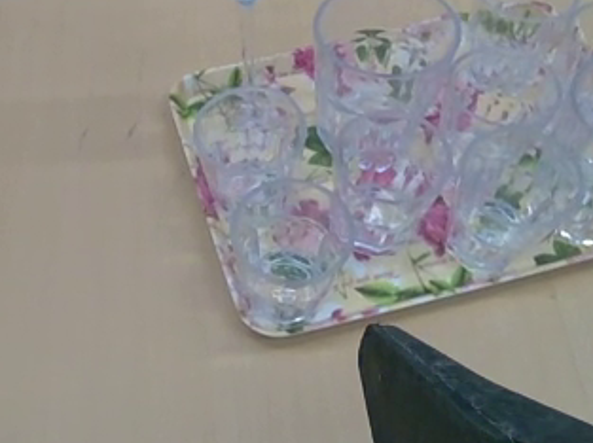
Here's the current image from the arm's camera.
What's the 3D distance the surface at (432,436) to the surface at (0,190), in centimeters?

42.8 centimeters.

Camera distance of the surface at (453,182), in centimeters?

49.6 centimeters.

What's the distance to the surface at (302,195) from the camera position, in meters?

0.481 meters.

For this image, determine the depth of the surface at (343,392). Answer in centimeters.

41.4 centimeters.

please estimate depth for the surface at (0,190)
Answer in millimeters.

477 millimeters.

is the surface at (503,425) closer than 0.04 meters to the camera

No.

